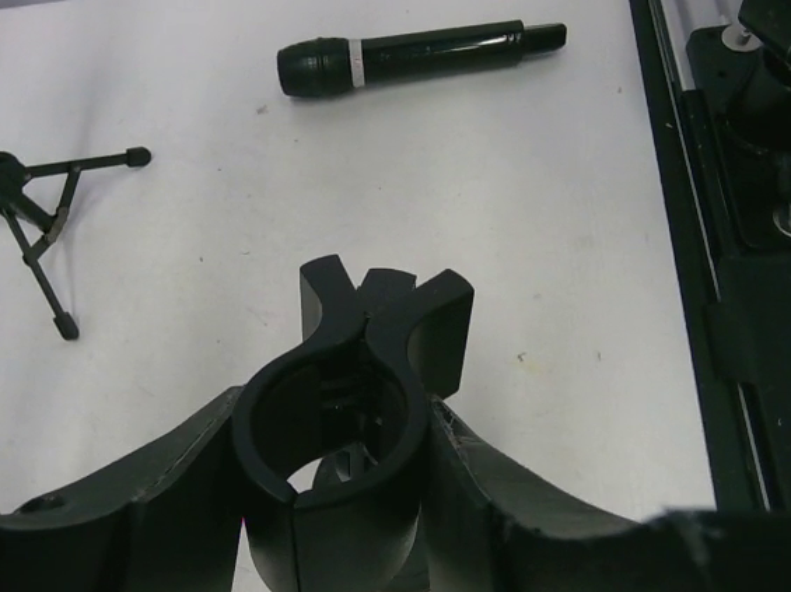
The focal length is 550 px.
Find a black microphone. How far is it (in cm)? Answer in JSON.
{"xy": [325, 66], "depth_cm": 44.9}
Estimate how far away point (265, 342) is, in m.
0.408
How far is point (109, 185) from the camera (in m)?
0.489
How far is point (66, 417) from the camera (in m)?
0.414
